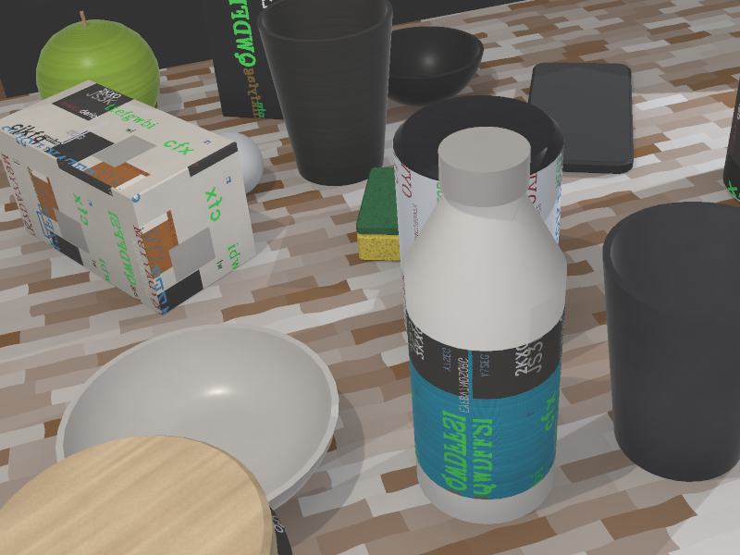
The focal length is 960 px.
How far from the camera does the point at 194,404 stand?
0.441 metres

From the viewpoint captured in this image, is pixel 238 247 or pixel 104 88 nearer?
pixel 238 247

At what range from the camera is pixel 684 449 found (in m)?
0.377

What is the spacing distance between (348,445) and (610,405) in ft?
0.389

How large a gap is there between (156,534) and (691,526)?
0.219m

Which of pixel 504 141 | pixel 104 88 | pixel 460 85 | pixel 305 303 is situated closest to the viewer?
pixel 504 141

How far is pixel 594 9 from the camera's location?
78.8cm

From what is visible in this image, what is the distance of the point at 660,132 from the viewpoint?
619mm

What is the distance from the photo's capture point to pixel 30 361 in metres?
0.483

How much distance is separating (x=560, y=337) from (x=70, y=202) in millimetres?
291

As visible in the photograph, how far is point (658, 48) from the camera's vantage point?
28.33 inches

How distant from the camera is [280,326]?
0.490 metres

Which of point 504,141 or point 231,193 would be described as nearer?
point 504,141

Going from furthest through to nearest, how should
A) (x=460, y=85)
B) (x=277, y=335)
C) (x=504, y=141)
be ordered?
(x=460, y=85) > (x=277, y=335) > (x=504, y=141)

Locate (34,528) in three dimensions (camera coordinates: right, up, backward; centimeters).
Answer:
(-9.1, -6.8, -26.0)

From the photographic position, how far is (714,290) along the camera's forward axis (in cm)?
39.9

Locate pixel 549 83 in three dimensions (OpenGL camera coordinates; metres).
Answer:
(0.126, 0.135, -0.668)

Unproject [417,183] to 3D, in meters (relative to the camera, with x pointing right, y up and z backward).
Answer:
(0.020, 0.039, -0.401)

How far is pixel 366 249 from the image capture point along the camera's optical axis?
1.716 feet

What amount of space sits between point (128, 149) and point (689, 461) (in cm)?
31.3

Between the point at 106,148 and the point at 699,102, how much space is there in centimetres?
39.3

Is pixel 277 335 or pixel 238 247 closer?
pixel 277 335

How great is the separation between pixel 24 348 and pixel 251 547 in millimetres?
285
